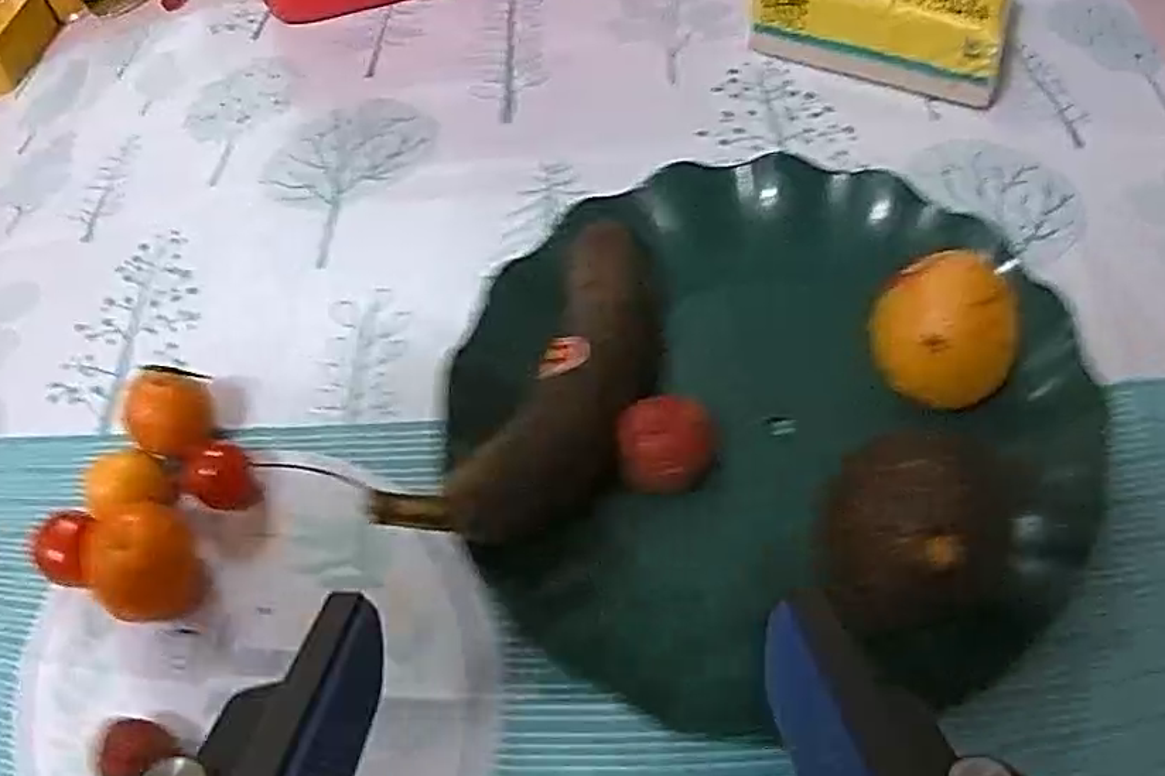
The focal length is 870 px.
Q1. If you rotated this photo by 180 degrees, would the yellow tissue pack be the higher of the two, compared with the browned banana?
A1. No

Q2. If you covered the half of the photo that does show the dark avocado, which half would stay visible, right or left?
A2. Left

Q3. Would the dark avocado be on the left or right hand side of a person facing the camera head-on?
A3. Left

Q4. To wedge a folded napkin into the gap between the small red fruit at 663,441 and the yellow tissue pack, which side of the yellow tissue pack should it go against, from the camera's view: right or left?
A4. Left

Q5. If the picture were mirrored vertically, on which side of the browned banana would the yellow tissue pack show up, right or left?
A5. Right

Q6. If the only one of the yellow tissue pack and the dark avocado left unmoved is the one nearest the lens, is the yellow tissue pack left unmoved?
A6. No

